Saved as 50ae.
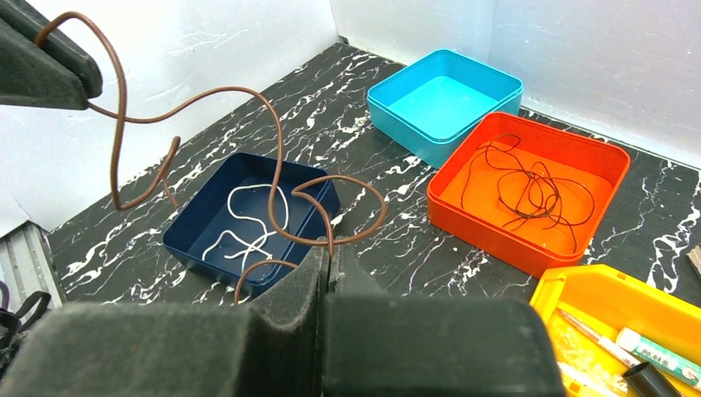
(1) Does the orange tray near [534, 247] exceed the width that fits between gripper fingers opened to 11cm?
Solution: yes
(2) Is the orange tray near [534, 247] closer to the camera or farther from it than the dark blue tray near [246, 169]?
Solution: closer
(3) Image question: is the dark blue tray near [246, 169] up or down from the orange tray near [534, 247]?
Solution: up
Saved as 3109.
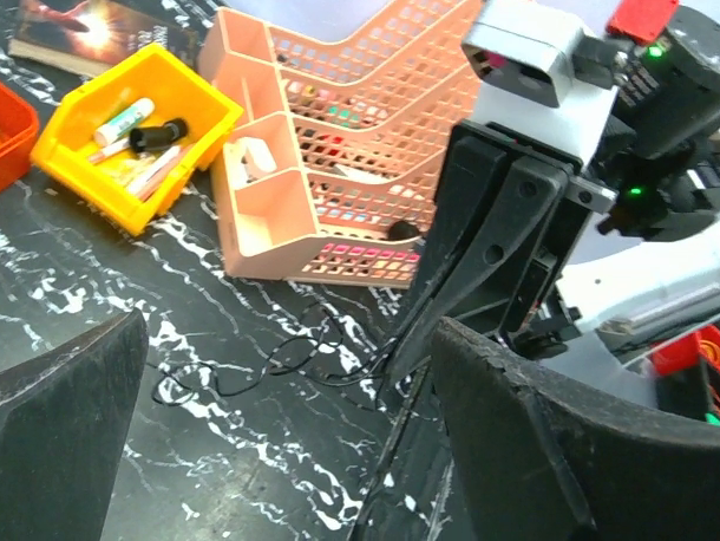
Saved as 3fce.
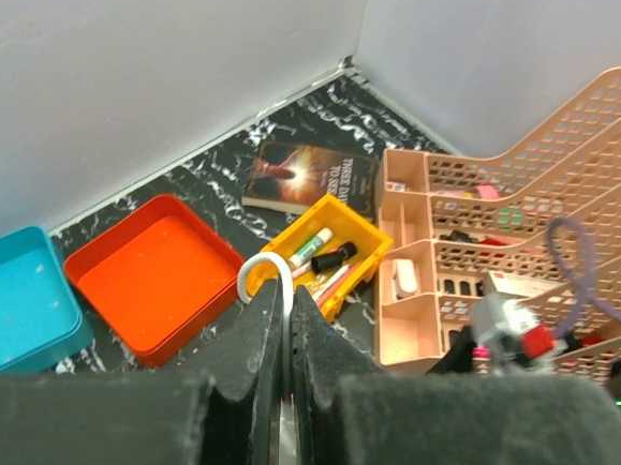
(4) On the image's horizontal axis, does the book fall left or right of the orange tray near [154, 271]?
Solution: right
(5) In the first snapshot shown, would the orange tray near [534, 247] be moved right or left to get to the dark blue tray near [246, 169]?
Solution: left
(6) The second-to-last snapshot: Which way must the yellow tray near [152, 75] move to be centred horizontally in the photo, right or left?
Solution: right
